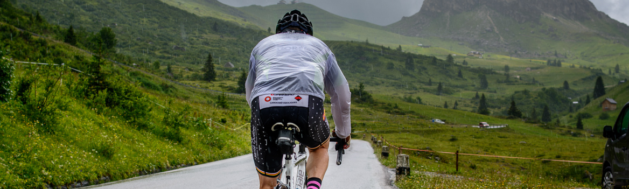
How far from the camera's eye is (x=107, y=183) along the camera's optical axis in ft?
24.6

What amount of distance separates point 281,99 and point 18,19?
4684 centimetres

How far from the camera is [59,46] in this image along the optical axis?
3494 cm

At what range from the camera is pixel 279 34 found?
327 cm

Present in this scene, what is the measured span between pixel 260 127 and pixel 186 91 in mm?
72393

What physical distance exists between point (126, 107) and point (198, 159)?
3393mm

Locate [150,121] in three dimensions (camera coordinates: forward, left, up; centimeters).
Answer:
(1438, 598, -100)

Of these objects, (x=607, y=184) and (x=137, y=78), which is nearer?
(x=607, y=184)

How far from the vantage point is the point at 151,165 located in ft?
32.8

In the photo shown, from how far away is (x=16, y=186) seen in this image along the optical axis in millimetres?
5863

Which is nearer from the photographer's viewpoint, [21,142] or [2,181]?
[2,181]

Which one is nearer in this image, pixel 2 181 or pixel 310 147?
pixel 310 147

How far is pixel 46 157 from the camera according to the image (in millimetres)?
7184

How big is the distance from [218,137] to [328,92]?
14.6 meters

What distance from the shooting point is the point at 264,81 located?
279 centimetres

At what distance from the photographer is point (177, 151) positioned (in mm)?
12625

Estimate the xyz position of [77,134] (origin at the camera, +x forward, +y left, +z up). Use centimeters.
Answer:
(938, 564, -96)

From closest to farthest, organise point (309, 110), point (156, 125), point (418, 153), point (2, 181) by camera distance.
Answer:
point (309, 110) < point (2, 181) < point (156, 125) < point (418, 153)

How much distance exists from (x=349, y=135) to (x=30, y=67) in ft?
35.5

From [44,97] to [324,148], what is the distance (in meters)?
9.21

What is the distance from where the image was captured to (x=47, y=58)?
70.2 feet

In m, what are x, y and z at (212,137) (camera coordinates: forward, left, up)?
(16.59, 4.27, -1.81)

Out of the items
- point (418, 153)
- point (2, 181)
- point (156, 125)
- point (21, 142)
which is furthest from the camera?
point (418, 153)
